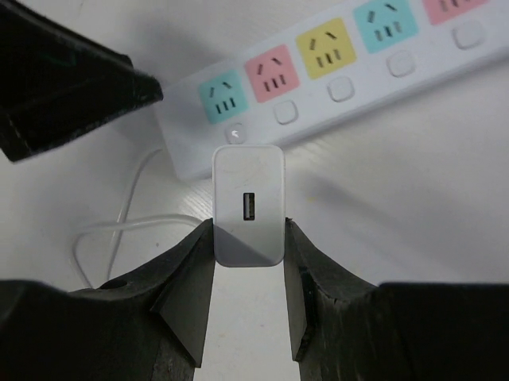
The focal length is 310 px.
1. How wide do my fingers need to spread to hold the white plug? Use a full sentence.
The width of the white plug is 1.2 inches.
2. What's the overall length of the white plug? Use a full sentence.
The overall length of the white plug works out to 2.1 inches.
